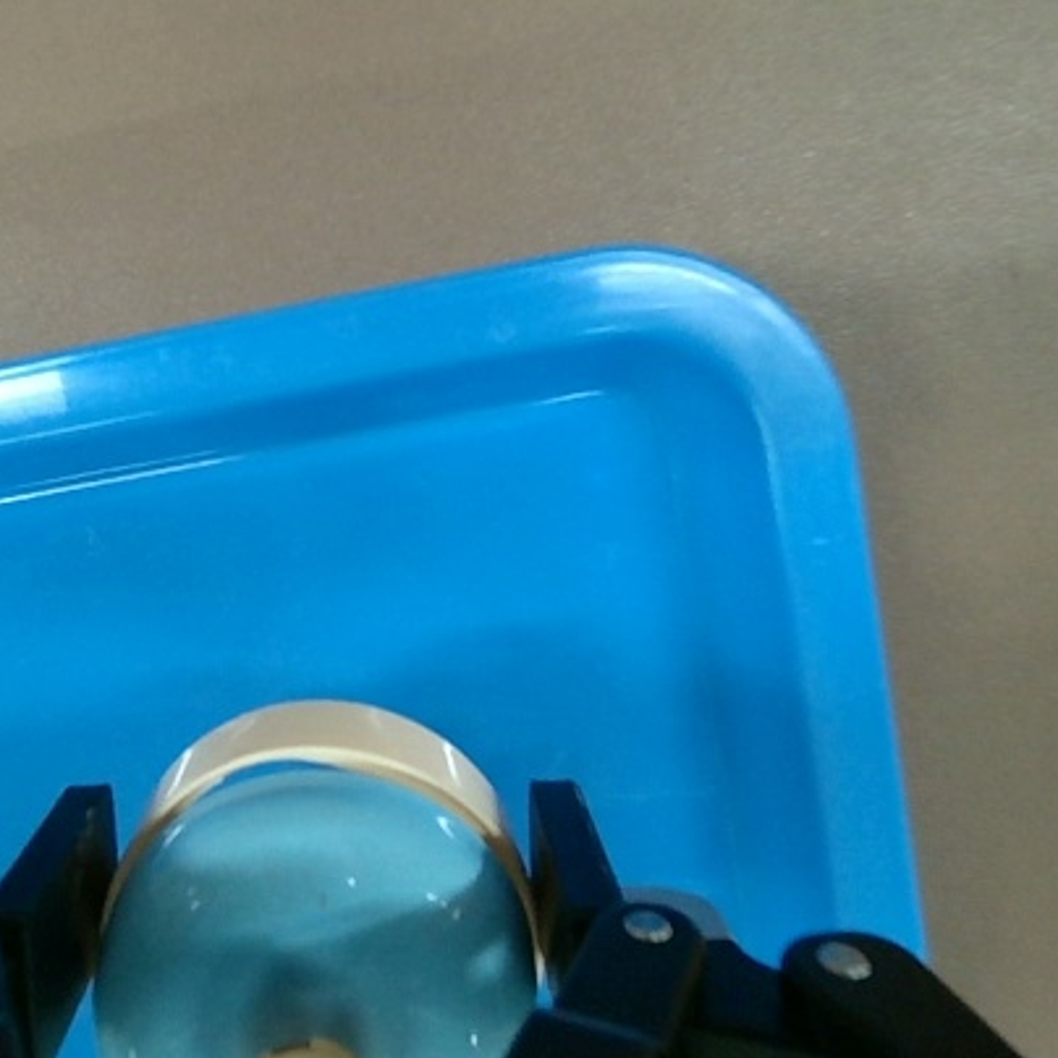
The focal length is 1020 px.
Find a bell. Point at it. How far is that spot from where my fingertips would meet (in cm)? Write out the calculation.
Where the fingertips would meet: pixel (318, 823), depth ≈ 16.4 cm
Bell: pixel (323, 896), depth ≈ 12.0 cm
Forward = object depth − fingertip depth = 12.0 − 16.4 = -4.4 cm
Right of the fingertips ≈ 0.3 cm
Down from the fingertips ≈ -0.7 cm
Straight-line distance = √(forward² + right² + down²) = √((-4.4)² + 0.3² + (-0.7)²) = 4.5 cm
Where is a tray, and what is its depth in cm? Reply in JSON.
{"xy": [328, 386], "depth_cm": 16.6}
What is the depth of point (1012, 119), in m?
0.18
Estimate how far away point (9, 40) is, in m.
0.20
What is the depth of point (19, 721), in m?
0.21
